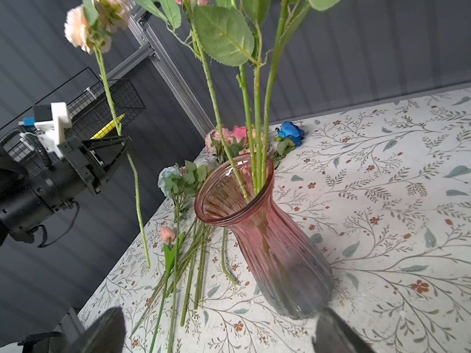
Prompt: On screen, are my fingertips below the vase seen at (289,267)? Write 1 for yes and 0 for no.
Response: 1.

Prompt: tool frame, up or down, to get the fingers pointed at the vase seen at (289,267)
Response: Down.

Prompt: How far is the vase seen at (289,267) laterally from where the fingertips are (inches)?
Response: Right 3.4 in.

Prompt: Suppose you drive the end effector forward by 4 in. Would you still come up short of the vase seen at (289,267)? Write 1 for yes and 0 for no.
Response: 1

